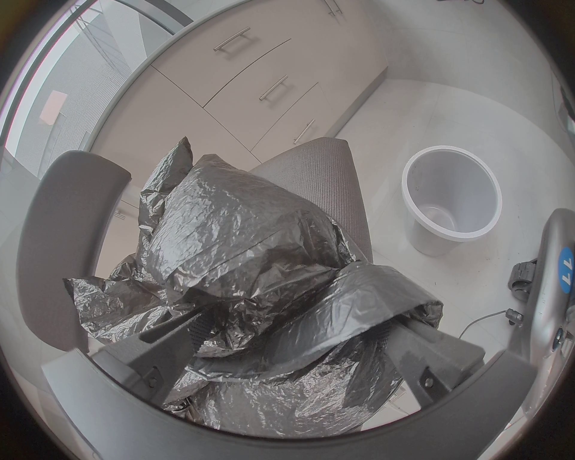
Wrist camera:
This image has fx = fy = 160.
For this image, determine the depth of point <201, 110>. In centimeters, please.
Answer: Its depth is about 36.3 centimetres.
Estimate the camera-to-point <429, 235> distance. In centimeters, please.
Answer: It's roughly 27.4 centimetres from the lens.
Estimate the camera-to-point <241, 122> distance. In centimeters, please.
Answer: Close to 45.7 centimetres.
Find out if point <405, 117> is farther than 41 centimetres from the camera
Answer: Yes
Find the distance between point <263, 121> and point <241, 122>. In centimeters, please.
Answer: They're about 8.4 centimetres apart.
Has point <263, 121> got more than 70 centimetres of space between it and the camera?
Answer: No
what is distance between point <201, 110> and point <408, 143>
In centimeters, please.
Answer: I'd say 82.9 centimetres.
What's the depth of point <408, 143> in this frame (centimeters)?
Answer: That's 53.8 centimetres.
